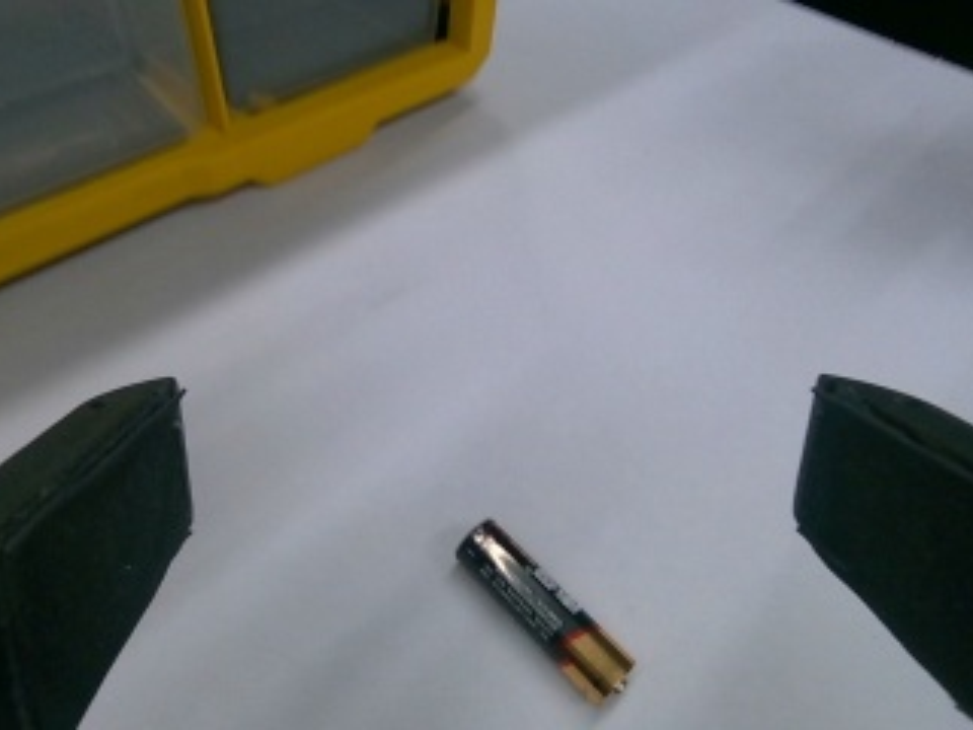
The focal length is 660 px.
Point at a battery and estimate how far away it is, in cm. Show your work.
Location: (594, 661)
Opposite edges: (467, 536), (622, 690)
Span in pixels = sqrt((622 - 467)**2 + (690 - 536)**2) = 218 px
Physical span ~ 5.0 cm
Distance = focal length * physical span / span in pixels = 660 * 5.0 / 218 = 15.1 cm
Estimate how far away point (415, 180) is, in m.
0.277
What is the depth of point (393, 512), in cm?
18.5
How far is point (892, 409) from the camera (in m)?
0.079
